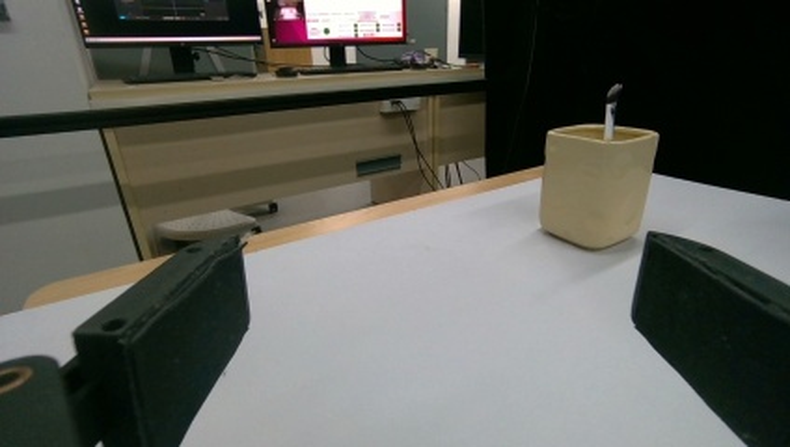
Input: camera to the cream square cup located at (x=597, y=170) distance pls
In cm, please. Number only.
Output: 36.6
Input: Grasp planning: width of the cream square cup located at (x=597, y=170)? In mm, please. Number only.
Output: 98
